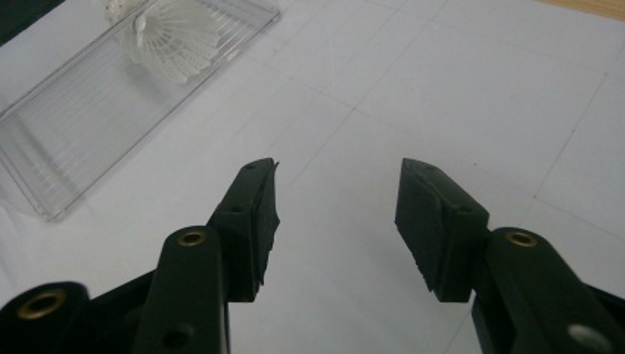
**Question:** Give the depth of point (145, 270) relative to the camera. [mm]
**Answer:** 198

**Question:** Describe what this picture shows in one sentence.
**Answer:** A black two-fingered gripper is held open above a white surface marked with faint lines, with a clear plastic tray holding a white shuttlecock at the upper left.

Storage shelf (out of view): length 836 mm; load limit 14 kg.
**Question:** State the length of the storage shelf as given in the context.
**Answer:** 836 mm

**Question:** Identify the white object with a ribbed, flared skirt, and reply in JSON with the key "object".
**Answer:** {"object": "shuttlecock"}

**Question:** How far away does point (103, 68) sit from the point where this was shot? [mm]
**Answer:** 303

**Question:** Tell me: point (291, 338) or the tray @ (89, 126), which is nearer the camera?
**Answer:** point (291, 338)

